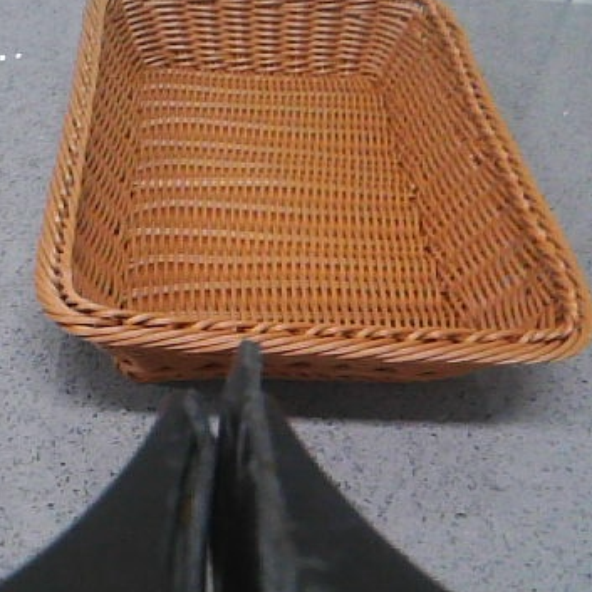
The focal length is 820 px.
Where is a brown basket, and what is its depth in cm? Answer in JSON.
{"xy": [292, 175], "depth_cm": 50.2}
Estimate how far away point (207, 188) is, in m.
0.485
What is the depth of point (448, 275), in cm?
44.1
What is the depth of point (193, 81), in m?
0.575
